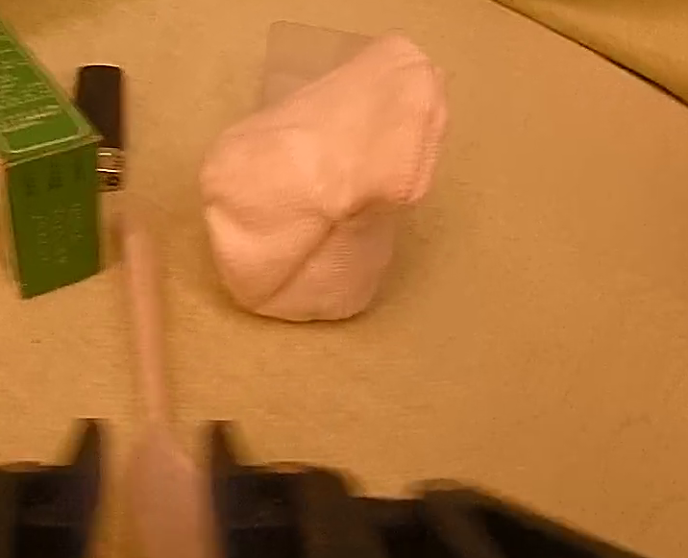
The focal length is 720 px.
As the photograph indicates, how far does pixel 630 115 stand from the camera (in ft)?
1.37

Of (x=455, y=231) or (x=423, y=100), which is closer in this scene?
(x=423, y=100)

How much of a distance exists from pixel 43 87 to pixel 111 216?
65 millimetres

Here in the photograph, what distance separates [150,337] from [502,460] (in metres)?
0.12

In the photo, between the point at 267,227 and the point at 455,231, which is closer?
the point at 267,227

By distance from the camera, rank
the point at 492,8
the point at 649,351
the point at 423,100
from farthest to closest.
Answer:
the point at 492,8, the point at 649,351, the point at 423,100

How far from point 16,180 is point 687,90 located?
1.421 ft

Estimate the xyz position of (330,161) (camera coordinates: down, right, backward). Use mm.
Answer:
(-36, -4, -222)

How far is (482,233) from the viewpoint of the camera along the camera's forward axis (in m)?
0.30

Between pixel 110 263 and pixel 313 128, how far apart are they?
8.6 cm

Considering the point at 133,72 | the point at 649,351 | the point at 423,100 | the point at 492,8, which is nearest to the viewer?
the point at 423,100

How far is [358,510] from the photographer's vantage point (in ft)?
0.31

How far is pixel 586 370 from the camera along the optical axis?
261 millimetres

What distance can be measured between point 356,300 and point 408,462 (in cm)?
5.9

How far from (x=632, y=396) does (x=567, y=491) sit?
0.182 ft

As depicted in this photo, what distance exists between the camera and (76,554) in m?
0.09

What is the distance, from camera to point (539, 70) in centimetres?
43.1

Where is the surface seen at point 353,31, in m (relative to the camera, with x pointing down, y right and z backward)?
(-0.146, 0.010, -0.414)

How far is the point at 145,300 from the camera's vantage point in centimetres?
23.3

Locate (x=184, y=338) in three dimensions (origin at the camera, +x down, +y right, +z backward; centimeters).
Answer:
(2.0, -5.2, -23.3)

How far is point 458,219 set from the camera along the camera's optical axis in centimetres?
30.7

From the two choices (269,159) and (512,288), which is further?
(512,288)

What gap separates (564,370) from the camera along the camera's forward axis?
0.851 feet
